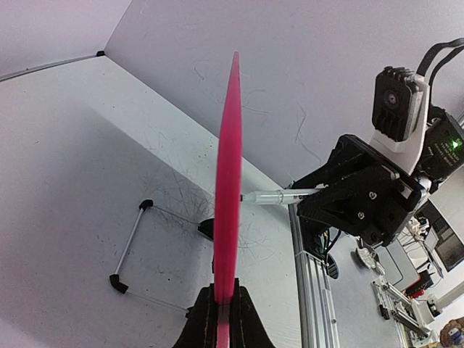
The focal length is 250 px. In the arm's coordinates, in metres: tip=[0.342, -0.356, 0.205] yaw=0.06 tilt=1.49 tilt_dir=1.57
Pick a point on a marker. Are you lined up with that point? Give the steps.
Marker: pixel (280, 197)
Where the gripper would land if lowered straight down: below the picture
Offset right in the picture ≈ 0.032 m
Offset up in the picture ≈ 0.073 m
Picture right, in the arm's axes = (cos(yaw), sin(yaw)) = (cos(0.06), sin(0.06)) = (0.998, 0.060)
Picture up, in the arm's axes = (-sin(yaw), cos(yaw)) = (-0.060, 0.998)
Move = offset right · picture right + offset up · picture up = 0.032 · (0.998, 0.060) + 0.073 · (-0.060, 0.998) = (0.028, 0.075) m
New position = tip + move = (0.342, -0.356) + (0.028, 0.075) = (0.370, -0.281) m
Length of the move = √(0.028² + 0.075²) = 0.080 m
Lined up (within 0.02 m)? 0.080 ≥ 0.02, so no
